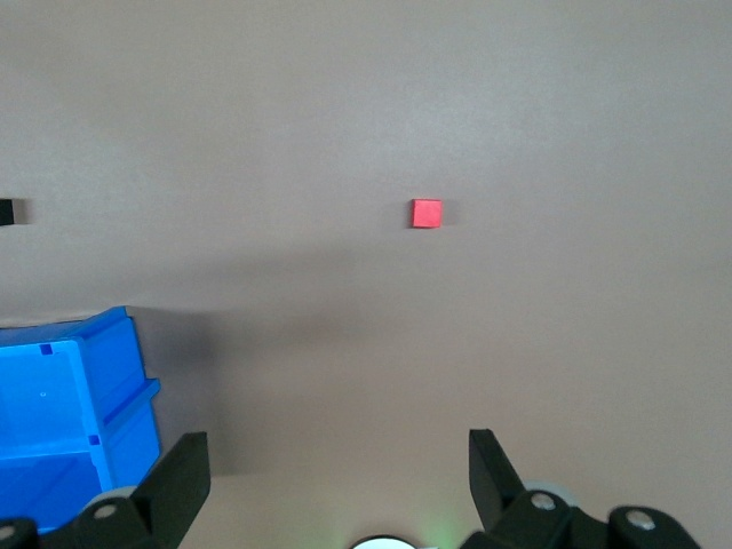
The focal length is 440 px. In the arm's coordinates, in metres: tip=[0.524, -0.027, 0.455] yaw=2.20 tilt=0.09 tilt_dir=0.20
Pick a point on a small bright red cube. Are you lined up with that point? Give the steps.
Small bright red cube: at (428, 208)
Where the gripper would land: (369, 254)
Error right in the picture ≈ 0.077 m
Error up in the picture ≈ 0.065 m
Picture right, in the arm's axes = (cos(yaw), sin(yaw)) = (cos(2.20), sin(2.20)) = (-0.589, 0.808)
Picture up, in the arm's axes = (-sin(yaw), cos(yaw)) = (-0.808, -0.589)
Move = error right · picture right + error up · picture up = 0.077 · (-0.589, 0.808) + 0.065 · (-0.808, -0.589) = (-0.098, 0.024) m
Target = tip + move = (0.524, -0.027) + (-0.098, 0.024) = (0.426, -0.003) m
Length of the move = √((-0.098)² + 0.024²) = 0.101 m
Lined up (within 0.02 m)? 0.101 ≥ 0.02, so no
